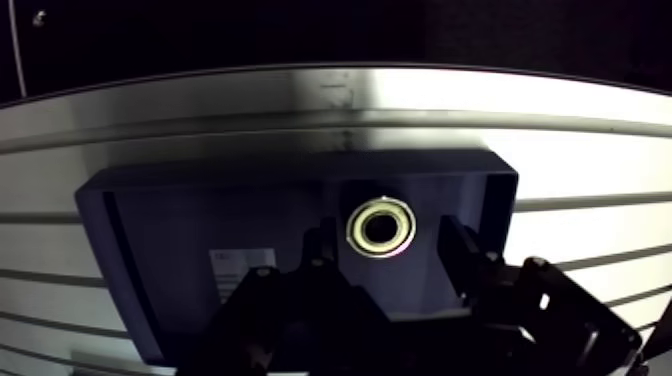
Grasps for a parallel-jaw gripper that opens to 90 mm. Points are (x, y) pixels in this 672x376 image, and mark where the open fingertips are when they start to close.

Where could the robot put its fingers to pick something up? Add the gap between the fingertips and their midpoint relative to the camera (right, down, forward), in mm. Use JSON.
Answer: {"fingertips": [[326, 237], [428, 206]], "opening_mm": 54, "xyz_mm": [28, 15, 191]}

